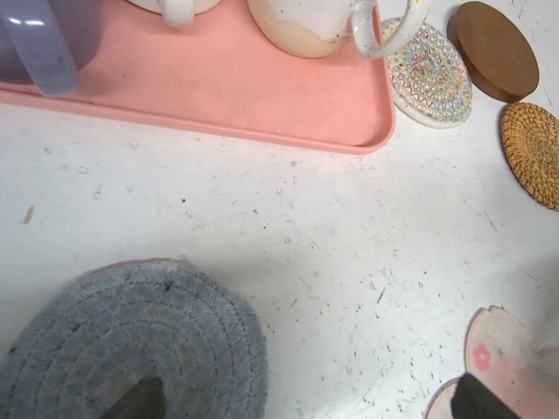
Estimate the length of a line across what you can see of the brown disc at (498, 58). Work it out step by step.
True size ~ 11.1 cm
Edges: (467, 2), (521, 99)
Apparent size = sqrt((521 - 467)**2 + (99 - 2)**2) = 111 px
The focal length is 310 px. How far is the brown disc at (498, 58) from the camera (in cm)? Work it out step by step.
Distance from the camera = focal length * true size / apparent size = 310 * 11.1 / 111 = 31.0 cm
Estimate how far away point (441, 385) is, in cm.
19.0
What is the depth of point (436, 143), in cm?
25.8
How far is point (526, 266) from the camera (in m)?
0.247
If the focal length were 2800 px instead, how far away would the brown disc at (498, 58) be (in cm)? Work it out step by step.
Distance from the camera = focal length * true size / apparent size = 2800 * 11.1 / 111 = 280.0 cm
